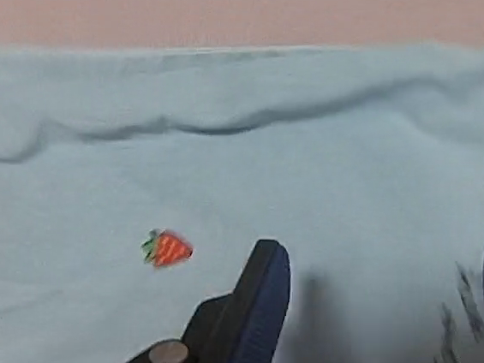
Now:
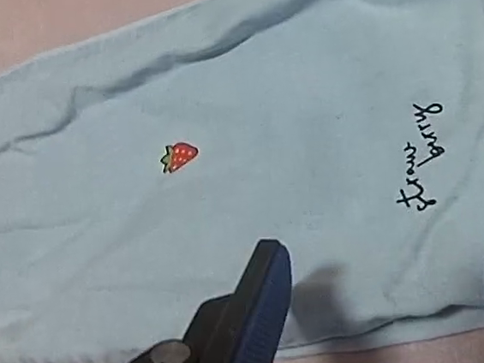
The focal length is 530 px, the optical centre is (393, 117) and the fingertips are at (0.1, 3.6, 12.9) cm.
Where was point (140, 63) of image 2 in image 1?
[127, 116]
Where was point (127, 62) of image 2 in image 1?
[110, 104]
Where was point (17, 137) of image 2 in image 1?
out of view
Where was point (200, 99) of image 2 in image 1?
[200, 186]
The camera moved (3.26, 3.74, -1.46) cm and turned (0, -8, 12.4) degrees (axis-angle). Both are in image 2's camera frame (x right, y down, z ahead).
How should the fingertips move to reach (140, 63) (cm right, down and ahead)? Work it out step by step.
Same point in image 1: (127, 116)
Lens distortion: too large to triangulate
Depth: about 19.5 cm
Right of the camera: about -10.2 cm
Down from the camera: about -2.1 cm
Offset = (right, down, depth) - fingertips = (-10.2, -2.1, 19.5) - (0.1, 3.6, 12.9) = (-10.3, -5.7, 6.6) cm
Between the fingers? no
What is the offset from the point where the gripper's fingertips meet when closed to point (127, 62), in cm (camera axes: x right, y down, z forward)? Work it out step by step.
Same point in image 1: (110, 104)
Lens distortion: too large to triangulate
Depth: about 19.9 cm
Right of the camera: about -11.1 cm
Down from the camera: about -2.3 cm
Offset = (right, down, depth) - fingertips = (-11.1, -2.3, 19.9) - (0.1, 3.6, 12.9) = (-11.2, -5.9, 7.0) cm
Between the fingers? no
